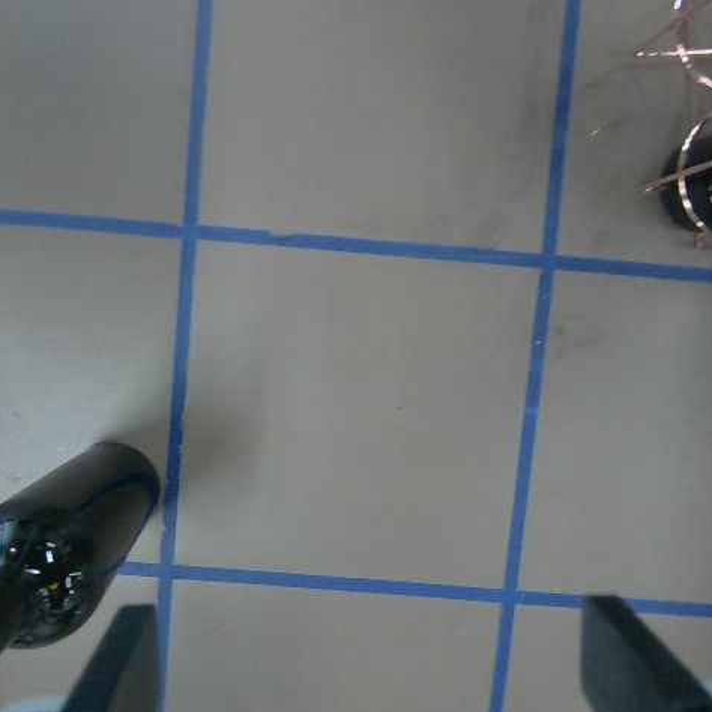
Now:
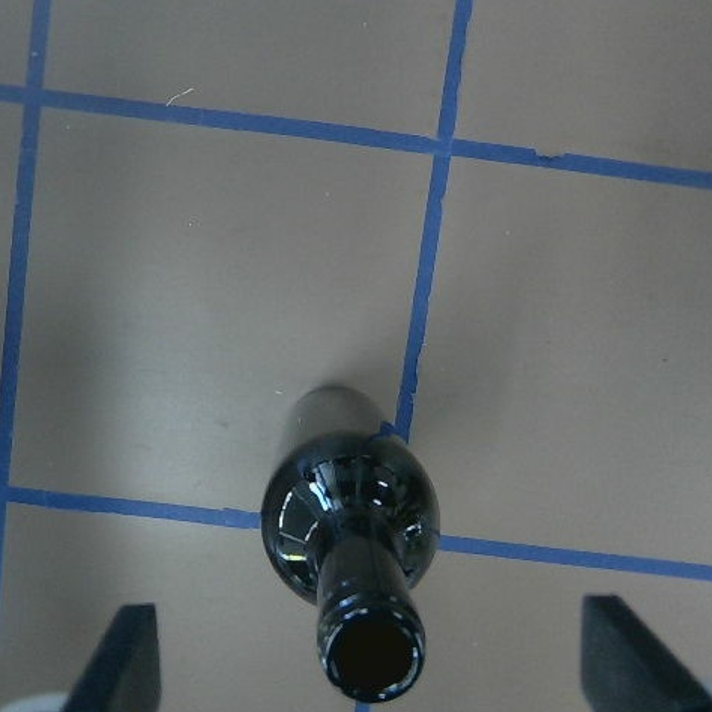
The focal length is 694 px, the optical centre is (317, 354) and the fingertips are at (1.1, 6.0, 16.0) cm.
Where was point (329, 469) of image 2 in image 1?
[11, 527]
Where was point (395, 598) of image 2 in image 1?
out of view
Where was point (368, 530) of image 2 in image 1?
[16, 581]
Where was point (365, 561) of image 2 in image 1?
out of view
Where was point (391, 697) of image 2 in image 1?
out of view
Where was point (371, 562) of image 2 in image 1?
out of view
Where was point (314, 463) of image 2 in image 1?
[2, 521]
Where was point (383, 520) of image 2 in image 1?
[31, 575]
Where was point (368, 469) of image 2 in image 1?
[42, 532]
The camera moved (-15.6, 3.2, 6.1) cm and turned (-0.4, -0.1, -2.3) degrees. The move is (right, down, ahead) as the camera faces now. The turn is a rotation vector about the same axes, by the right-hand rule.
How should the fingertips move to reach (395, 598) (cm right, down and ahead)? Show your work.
Match in image 1: out of view, so can't triangulate
Depth by eye ≈ 18.3 cm
Right of the camera = (x − centre x) × depth / focal length = (395 − 317) × 18.3 / 694 = 2.1 cm
Down from the camera = (y − centre y) × depth / focal length = (598 − 354) × 18.3 / 694 = 6.4 cm
Offset = (right, down, depth) − fingertips = (2.1, 6.4, 18.3) − (1.1, 6.0, 16.0) = (1.0, 0.4, 2.3) cm
Is that point where the fingertips would close? no
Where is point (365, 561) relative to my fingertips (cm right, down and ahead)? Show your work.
Match in image 1: out of view, so can't triangulate
Depth by eye ≈ 20.8 cm
Right of the camera = (x − centre x) × depth / focal length = (365 − 317) × 20.8 / 694 = 1.4 cm
Down from the camera = (y − centre y) × depth / focal length = (561 − 354) × 20.8 / 694 = 6.2 cm
Offset = (right, down, depth) − fingertips = (1.4, 6.2, 20.8) − (1.1, 6.0, 16.0) = (0.3, 0.2, 4.8) cm
Is that point where the fingertips would close? no
